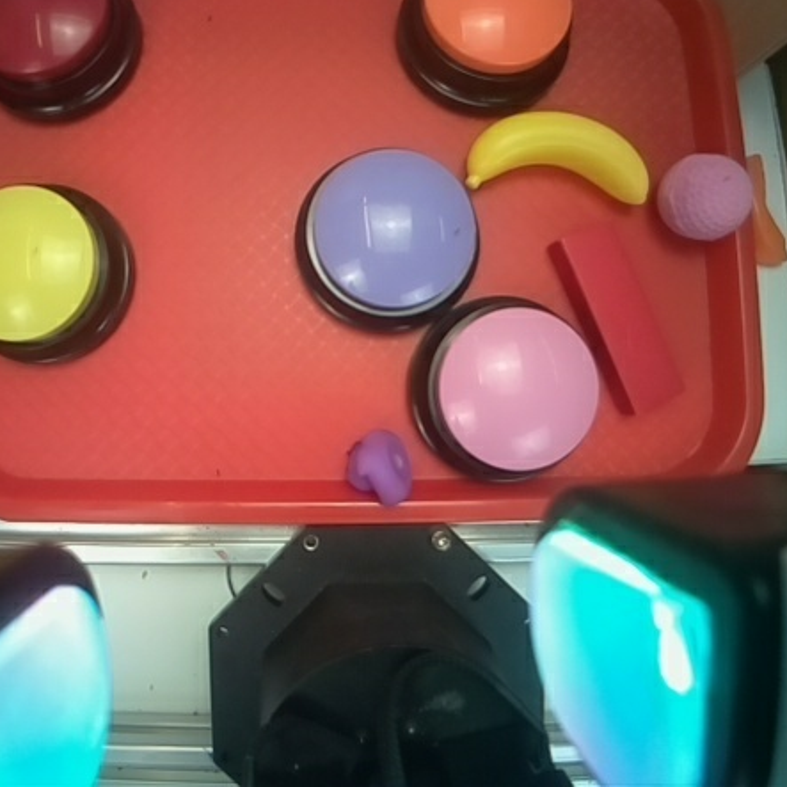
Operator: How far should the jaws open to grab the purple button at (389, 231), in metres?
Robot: Around 0.078 m across.
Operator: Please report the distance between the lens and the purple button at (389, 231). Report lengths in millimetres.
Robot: 254 mm.
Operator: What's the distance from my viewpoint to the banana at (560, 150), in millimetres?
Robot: Looks like 270 mm.
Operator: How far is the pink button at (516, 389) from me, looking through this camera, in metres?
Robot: Looks like 0.253 m.
